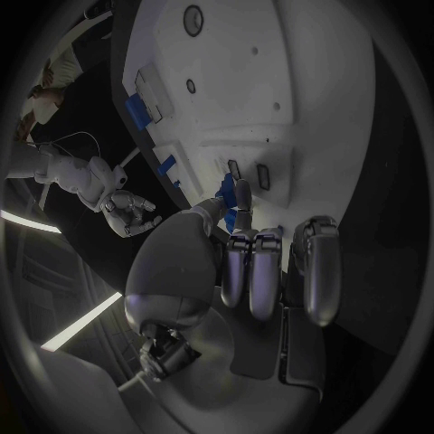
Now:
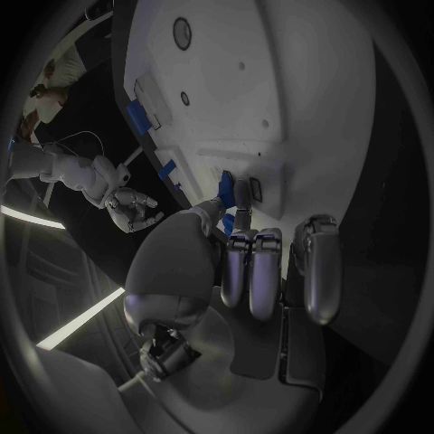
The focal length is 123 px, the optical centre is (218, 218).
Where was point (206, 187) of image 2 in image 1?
[208, 182]
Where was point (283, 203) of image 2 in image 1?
[291, 191]
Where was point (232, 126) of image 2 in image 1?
[241, 111]
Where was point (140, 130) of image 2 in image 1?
[139, 125]
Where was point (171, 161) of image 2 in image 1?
[171, 156]
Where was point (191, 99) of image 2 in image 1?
[197, 87]
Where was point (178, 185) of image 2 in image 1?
[177, 183]
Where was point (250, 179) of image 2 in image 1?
[257, 166]
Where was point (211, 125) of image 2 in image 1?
[218, 112]
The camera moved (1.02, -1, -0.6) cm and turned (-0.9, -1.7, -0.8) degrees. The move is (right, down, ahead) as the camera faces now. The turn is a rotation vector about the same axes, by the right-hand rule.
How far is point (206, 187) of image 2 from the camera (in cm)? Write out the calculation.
Match in image 1: (208, 182)
Lens distortion: too large to triangulate
Estimated depth ≈ 22.6 cm
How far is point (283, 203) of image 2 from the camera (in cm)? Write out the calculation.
Match in image 1: (291, 191)
Lens distortion: too large to triangulate
Estimated depth ≈ 10.4 cm
